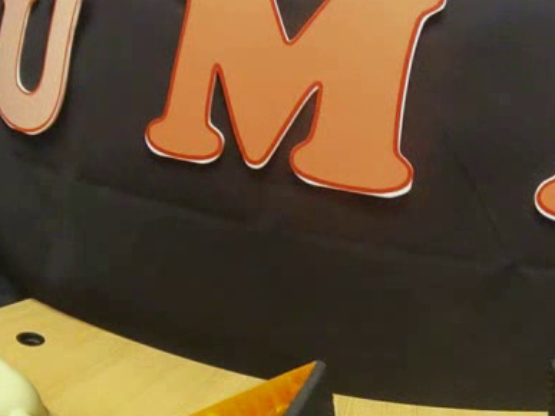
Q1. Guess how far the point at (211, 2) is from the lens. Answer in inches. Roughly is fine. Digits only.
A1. 11

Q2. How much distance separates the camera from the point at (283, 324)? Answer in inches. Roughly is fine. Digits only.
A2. 13

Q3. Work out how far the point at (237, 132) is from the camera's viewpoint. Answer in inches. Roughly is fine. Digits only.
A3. 11

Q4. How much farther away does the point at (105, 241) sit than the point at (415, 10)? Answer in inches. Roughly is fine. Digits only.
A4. 5

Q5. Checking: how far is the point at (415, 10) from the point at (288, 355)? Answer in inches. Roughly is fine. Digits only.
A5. 11

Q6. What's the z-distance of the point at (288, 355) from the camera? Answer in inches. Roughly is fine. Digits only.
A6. 13

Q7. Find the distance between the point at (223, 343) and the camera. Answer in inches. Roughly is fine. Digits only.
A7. 14

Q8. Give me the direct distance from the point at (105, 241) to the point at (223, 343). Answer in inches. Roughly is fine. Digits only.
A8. 5

